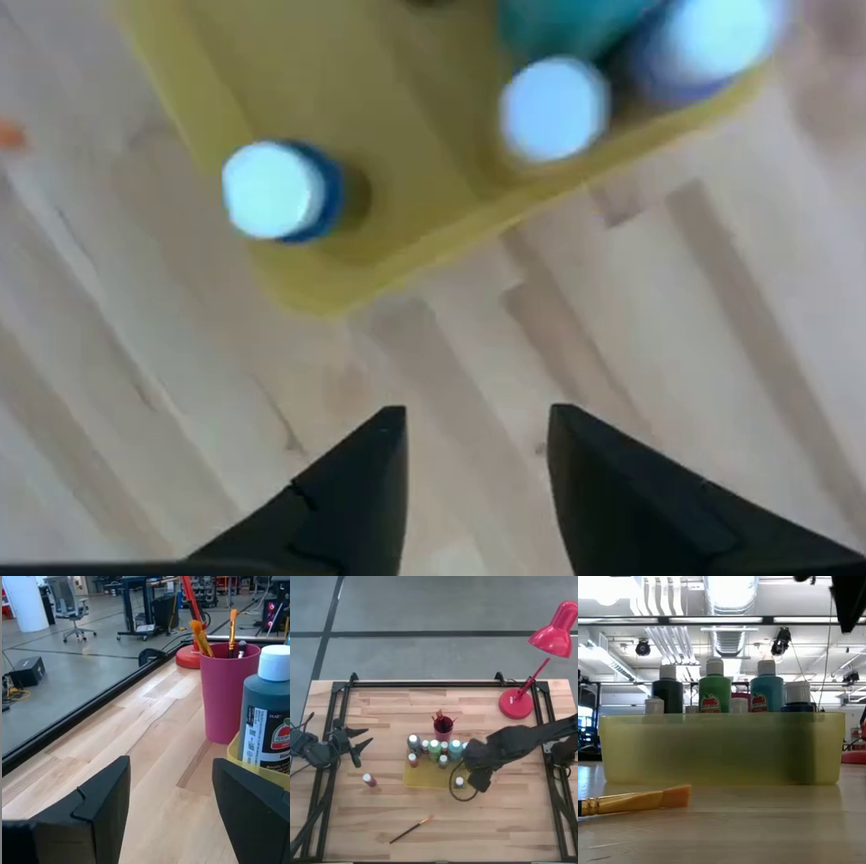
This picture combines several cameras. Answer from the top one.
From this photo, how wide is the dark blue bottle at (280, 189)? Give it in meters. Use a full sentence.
In reality, the dark blue bottle at (280, 189) is 0.029 meters wide.
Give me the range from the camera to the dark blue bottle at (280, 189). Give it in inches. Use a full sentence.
From the viewpoint of this photo, the dark blue bottle at (280, 189) is 7.1 inches away.
